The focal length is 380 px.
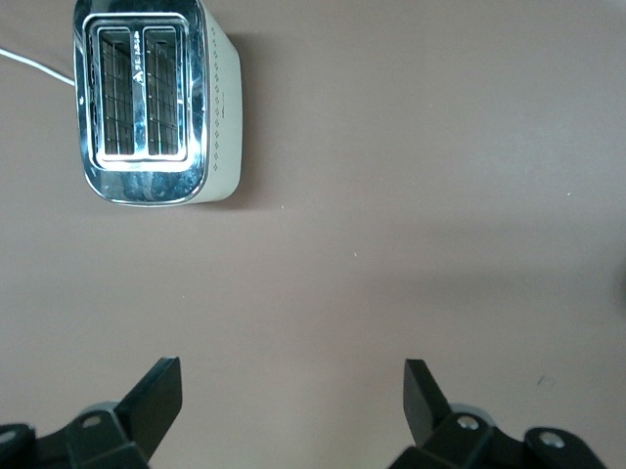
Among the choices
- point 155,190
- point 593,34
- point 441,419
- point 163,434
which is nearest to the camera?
point 441,419

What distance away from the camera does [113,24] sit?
0.42 metres

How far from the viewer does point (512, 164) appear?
0.58 m

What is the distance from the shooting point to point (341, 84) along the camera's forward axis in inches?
22.90

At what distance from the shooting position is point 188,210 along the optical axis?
0.62 meters

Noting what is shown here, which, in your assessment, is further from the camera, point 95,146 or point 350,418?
point 350,418

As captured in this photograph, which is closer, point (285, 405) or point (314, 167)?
point (314, 167)

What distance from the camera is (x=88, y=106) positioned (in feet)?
1.43

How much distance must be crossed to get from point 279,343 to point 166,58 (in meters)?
0.46

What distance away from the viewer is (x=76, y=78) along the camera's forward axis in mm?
434

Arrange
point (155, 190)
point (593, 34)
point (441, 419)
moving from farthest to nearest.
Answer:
1. point (593, 34)
2. point (155, 190)
3. point (441, 419)

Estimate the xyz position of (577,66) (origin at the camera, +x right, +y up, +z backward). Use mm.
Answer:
(390, 257, -561)

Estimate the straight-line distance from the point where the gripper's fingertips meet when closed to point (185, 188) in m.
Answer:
0.33

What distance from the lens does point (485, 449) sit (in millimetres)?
96

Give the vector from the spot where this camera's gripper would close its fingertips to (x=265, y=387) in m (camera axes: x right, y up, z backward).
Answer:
(-0.077, -0.194, -0.487)

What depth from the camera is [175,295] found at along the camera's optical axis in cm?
63.9

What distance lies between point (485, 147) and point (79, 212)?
66.6 centimetres

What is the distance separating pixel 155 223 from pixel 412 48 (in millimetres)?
492

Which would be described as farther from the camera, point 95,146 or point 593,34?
point 593,34

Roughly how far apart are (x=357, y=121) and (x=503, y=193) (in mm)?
254

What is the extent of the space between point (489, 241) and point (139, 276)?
578 mm

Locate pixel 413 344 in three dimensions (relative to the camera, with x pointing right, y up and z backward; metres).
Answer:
(0.161, -0.176, -0.627)

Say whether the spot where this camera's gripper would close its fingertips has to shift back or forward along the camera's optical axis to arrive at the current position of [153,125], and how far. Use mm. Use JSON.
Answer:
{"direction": "forward", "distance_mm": 282}

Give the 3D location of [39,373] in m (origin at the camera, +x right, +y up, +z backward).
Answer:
(-0.493, -0.241, -0.670)

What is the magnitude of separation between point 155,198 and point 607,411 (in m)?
0.77

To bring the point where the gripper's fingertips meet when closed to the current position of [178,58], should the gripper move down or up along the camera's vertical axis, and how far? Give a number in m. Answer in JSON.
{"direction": "up", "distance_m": 0.264}

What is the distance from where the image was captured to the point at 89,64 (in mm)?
432
